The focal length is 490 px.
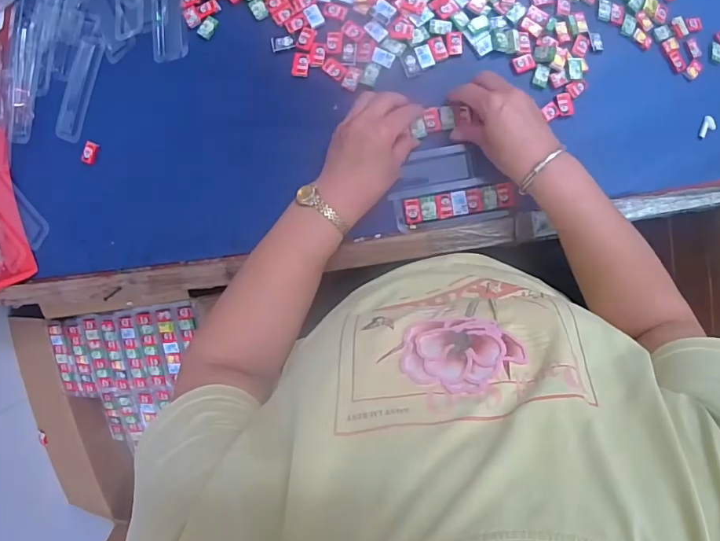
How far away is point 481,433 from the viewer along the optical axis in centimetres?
23.2

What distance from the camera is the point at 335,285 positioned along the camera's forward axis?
47.4cm

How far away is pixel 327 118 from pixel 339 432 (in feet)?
1.20

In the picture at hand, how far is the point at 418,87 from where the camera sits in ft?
1.66

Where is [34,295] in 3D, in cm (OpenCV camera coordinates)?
(-44.5, 4.9, 55.7)

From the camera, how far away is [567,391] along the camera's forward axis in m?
0.24

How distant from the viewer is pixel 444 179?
51.9 centimetres

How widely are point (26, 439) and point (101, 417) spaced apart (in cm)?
22.8

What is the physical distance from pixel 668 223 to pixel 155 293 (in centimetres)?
72.5

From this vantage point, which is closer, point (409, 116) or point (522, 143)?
point (522, 143)

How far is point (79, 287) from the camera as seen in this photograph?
560 mm

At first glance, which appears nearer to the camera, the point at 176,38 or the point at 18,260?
the point at 176,38

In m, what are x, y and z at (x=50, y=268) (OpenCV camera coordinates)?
(-0.427, 0.012, 0.573)

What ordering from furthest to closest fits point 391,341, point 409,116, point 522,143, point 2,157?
point 2,157 > point 409,116 > point 522,143 > point 391,341

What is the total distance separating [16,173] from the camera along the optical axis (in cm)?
55.3

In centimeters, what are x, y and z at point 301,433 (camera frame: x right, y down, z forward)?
(-3.2, 9.0, 25.5)

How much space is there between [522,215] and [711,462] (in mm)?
357

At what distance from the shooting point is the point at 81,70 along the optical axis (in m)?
0.52

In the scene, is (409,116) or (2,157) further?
(2,157)

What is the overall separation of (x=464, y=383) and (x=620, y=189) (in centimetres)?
37.9

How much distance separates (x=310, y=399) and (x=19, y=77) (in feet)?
2.04

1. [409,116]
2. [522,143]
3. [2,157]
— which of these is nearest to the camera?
[522,143]

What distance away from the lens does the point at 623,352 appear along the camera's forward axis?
274 mm
